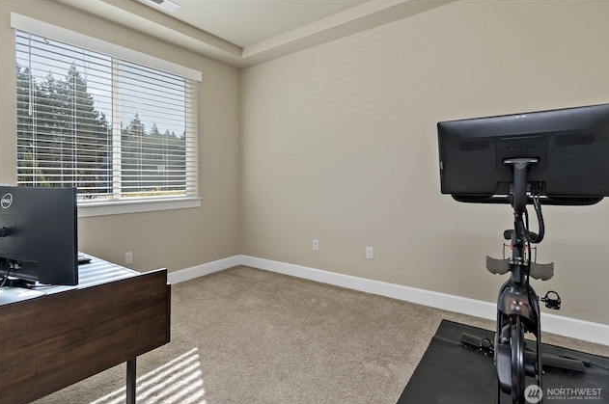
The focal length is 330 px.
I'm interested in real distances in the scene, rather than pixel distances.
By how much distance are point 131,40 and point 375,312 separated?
3.33m

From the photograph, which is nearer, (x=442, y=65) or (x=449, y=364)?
(x=449, y=364)

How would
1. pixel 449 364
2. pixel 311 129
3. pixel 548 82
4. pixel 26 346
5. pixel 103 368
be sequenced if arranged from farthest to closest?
1. pixel 311 129
2. pixel 548 82
3. pixel 449 364
4. pixel 103 368
5. pixel 26 346

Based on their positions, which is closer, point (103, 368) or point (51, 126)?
point (103, 368)

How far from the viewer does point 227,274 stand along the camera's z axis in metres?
3.87

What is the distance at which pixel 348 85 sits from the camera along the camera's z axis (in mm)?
3301

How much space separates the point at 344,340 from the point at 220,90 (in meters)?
3.16

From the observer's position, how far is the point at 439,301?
2.87 m

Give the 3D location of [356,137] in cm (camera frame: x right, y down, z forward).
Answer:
(52, -65, 329)

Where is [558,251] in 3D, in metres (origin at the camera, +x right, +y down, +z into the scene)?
(1.85, 0.36, 2.39)

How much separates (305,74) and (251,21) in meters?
0.77

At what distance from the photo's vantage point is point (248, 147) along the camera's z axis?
420 centimetres

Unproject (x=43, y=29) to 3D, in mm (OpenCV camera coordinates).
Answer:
(-1979, -1312, 2491)

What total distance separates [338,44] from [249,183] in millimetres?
1931

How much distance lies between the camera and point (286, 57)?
376 cm

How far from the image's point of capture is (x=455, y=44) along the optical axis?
2.72 m

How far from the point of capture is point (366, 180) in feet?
10.7

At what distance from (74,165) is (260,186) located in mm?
1933

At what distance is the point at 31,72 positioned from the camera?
2476 mm

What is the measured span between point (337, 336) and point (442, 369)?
740mm

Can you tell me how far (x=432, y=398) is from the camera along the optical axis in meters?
1.62

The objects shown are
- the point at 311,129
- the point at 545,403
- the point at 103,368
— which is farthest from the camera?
the point at 311,129

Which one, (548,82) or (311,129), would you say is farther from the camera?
(311,129)
